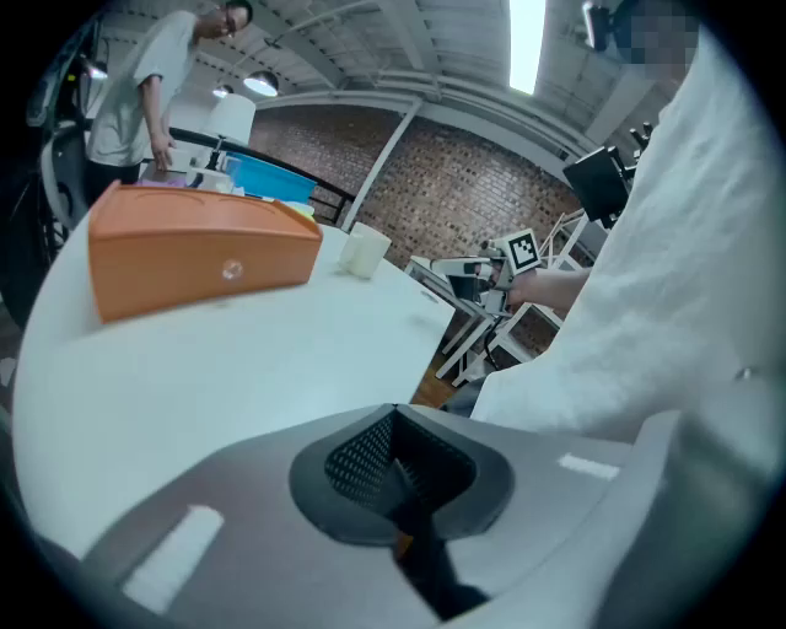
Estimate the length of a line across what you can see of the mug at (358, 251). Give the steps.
True size ≈ 8.0 cm
Endpoints: (346, 245), (380, 261)
Size in pixels = √((380 − 346)² + (261 − 245)²) = 38 px
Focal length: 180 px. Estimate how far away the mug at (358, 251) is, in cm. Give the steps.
Depth = focal length × true size / size in pixels = 180 × 8.0 / 38 = 37.9 cm
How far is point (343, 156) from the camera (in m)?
2.079
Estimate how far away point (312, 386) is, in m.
0.139
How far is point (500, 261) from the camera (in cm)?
28.9
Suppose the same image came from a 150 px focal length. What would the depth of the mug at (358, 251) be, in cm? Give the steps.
Depth = focal length × true size / size in pixels = 150 × 8.0 / 38 = 31.6 cm
